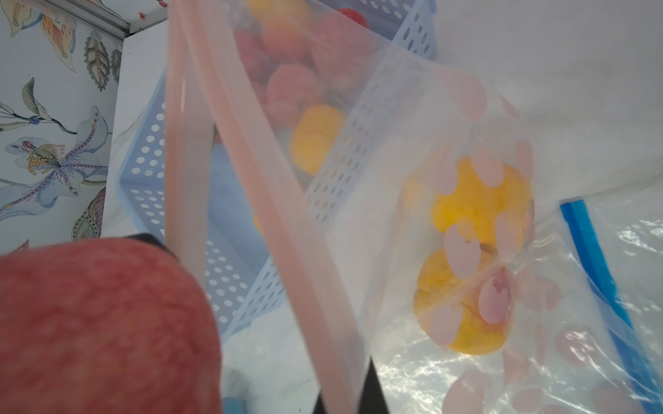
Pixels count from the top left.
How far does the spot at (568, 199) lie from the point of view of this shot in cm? 20.4 cm.
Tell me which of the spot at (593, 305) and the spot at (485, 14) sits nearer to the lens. The spot at (593, 305).
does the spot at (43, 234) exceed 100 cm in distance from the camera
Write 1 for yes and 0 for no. 0
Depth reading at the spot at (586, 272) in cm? 19.7 cm.
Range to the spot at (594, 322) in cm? 19.4 cm.
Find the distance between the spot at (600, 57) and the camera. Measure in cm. 19.8 cm.
